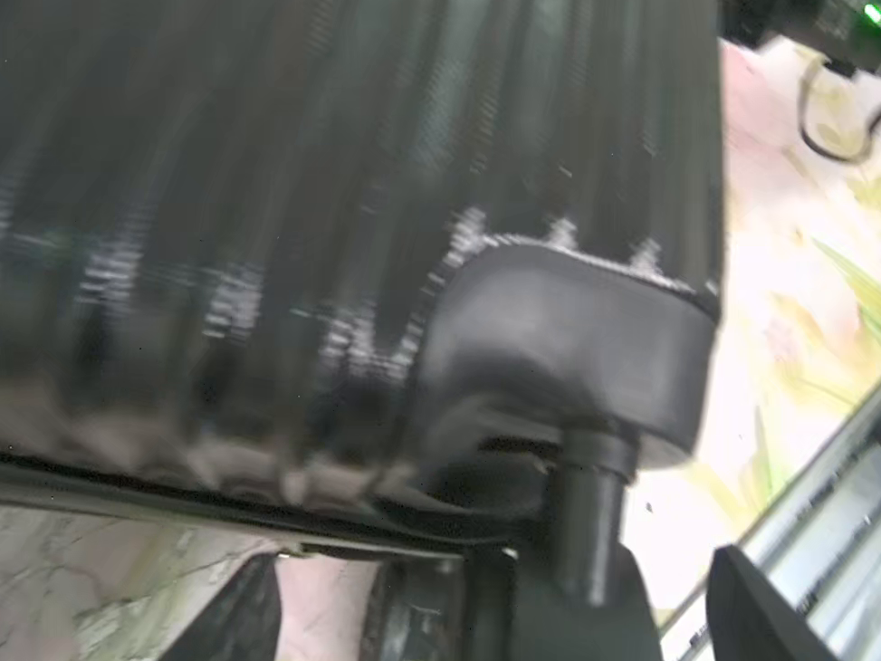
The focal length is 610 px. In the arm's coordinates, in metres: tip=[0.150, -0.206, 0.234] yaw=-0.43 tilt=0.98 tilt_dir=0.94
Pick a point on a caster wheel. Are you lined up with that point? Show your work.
Caster wheel: at (388, 613)
Where the gripper would land if lowered straight down: (363, 585)
Offset right in the image ≈ 0.008 m
Offset up in the image ≈ -0.011 m
Image right, in the arm's axes = (cos(yaw), sin(yaw)) = (cos(-0.43), sin(-0.43)) = (0.909, -0.417)
Image up, in the arm's axes = (-sin(yaw), cos(yaw)) = (0.417, 0.909)
Move = offset right × image right + offset up × image up = 0.008 × (0.909, -0.417) + (-0.011) × (0.417, 0.909) = (0.003, -0.013) m
Target = tip + move = (0.150, -0.206) + (0.003, -0.013) = (0.153, -0.219) m
Length of the move = √(0.003² + (-0.013)²) = 0.013 m
Lined up (within 0.02 m)? 0.013 < 0.02, so yes
